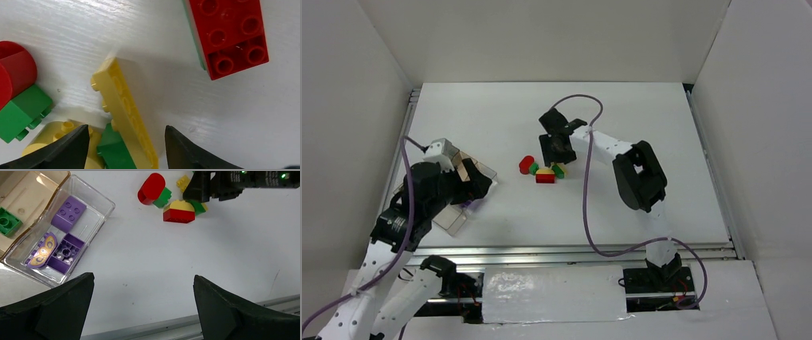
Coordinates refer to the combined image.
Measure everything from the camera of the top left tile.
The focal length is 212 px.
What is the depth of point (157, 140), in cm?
17.5
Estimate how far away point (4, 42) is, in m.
0.146
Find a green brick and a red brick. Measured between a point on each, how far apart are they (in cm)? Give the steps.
Green brick: at (20, 113), depth ≈ 13.7 cm
Red brick: at (223, 21), depth ≈ 10.8 cm
Difference in the image plane ≈ 13.0 cm
Depth difference = 13.7 - 10.8 = 2.9 cm
Distance = √(difference in the image plane² + depth difference²) = √(13.0² + 2.9²) = 13.3 cm
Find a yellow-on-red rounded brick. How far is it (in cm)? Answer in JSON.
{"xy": [52, 132], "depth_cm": 15.7}
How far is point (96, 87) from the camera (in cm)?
12.5
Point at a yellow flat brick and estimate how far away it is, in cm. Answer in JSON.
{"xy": [127, 116], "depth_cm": 13.0}
